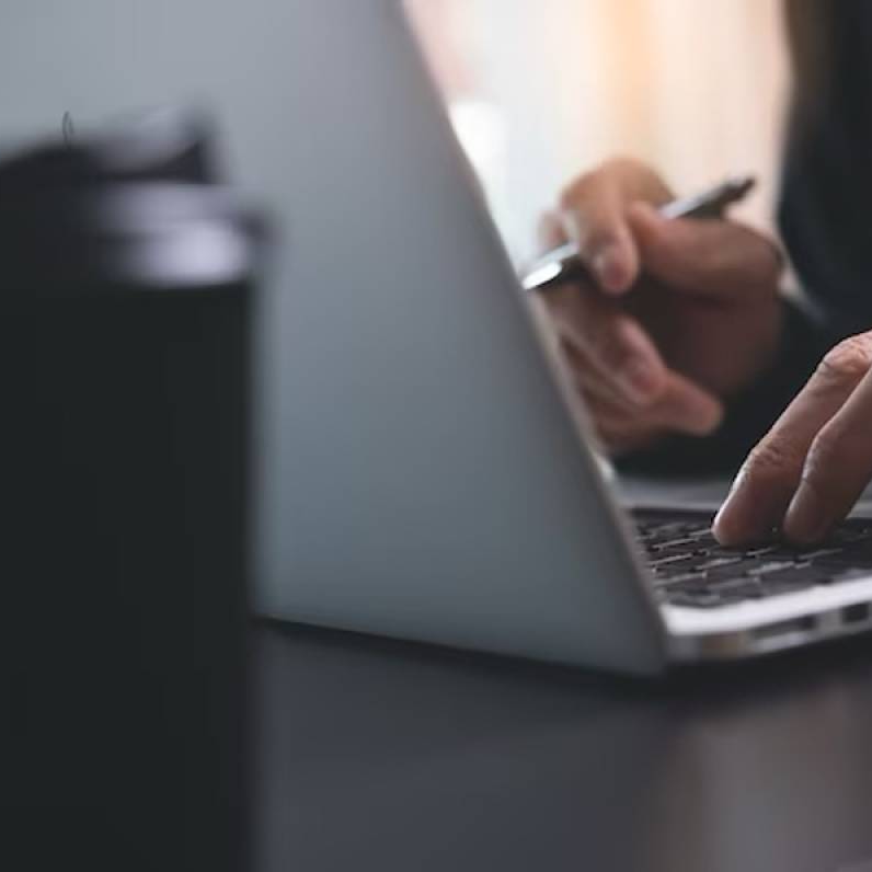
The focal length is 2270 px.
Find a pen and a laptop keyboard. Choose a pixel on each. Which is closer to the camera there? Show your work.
Pen: at (677, 208), depth ≈ 82.2 cm
Laptop keyboard: at (803, 568), depth ≈ 51.1 cm
Comparison: 51.1 < 82.2
Closer: laptop keyboard
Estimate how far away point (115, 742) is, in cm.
34.2
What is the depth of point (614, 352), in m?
0.812
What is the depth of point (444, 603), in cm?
48.7
